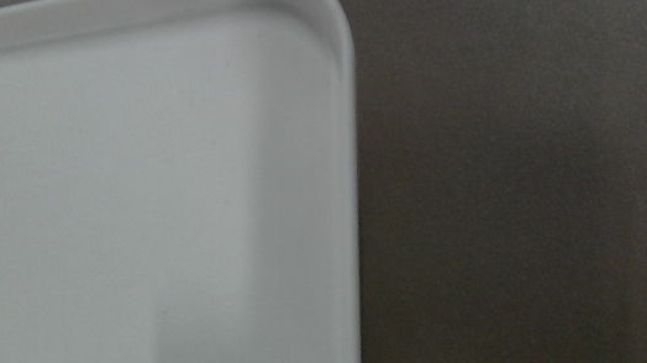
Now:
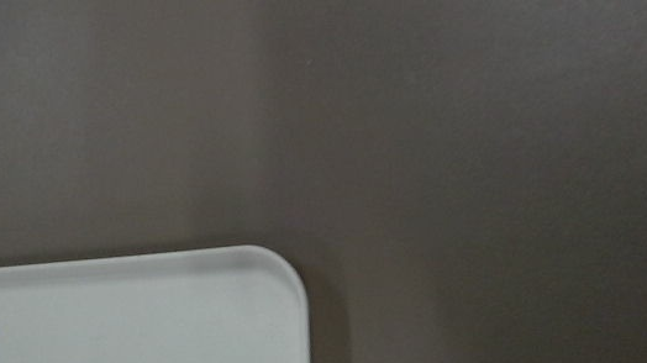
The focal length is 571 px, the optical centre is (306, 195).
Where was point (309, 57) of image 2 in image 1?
out of view
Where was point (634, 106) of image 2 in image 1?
out of view
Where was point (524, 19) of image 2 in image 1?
out of view
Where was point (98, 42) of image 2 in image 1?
out of view
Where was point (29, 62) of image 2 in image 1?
out of view
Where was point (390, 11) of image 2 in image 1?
out of view
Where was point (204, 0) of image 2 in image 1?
out of view
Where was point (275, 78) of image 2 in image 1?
out of view
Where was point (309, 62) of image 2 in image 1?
out of view
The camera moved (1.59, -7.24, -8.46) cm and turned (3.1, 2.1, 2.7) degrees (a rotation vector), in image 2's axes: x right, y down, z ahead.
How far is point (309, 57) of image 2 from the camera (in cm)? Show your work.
Match in image 1: out of view, so can't triangulate
Estimated depth ≈ 32.1 cm
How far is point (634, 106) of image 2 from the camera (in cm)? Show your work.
Match in image 1: out of view, so can't triangulate
Estimated depth ≈ 25.5 cm
